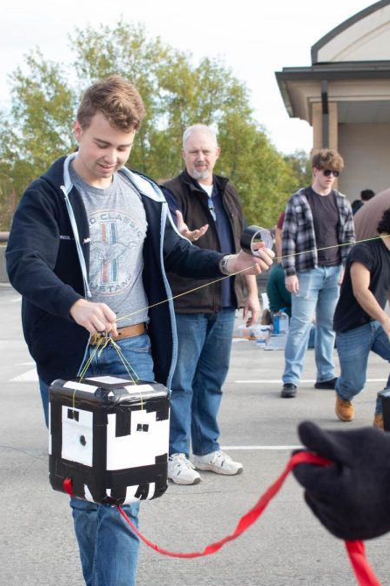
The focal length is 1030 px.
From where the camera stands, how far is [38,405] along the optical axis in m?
9.22

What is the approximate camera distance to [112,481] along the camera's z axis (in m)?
3.41

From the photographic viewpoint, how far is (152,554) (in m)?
4.98

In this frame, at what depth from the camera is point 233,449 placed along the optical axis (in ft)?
23.8

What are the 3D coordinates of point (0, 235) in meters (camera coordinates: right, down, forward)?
(-4.82, -1.43, 25.57)

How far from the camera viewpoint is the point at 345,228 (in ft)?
31.1

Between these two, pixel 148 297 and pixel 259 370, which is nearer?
pixel 148 297

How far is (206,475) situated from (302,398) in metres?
2.88

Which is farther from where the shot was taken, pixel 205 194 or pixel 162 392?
pixel 205 194

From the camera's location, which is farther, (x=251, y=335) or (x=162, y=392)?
(x=251, y=335)

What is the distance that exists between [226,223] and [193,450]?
1.47 meters

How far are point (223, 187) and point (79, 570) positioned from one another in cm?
290

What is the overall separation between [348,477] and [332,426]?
642 cm

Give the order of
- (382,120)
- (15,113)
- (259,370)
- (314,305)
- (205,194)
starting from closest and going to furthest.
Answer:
(205,194), (314,305), (259,370), (382,120), (15,113)

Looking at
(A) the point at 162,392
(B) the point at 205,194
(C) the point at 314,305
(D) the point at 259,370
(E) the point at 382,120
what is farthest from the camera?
(E) the point at 382,120

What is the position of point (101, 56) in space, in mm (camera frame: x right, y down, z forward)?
(-3664, -9263, 40972)

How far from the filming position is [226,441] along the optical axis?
24.8ft

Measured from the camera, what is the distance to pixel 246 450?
722 cm

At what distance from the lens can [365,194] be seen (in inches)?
730

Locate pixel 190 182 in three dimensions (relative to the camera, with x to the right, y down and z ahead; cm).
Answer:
(-3, -69, 656)

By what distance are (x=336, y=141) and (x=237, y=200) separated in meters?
11.9

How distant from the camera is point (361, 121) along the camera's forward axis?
20.8m

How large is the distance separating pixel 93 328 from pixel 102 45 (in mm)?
39008
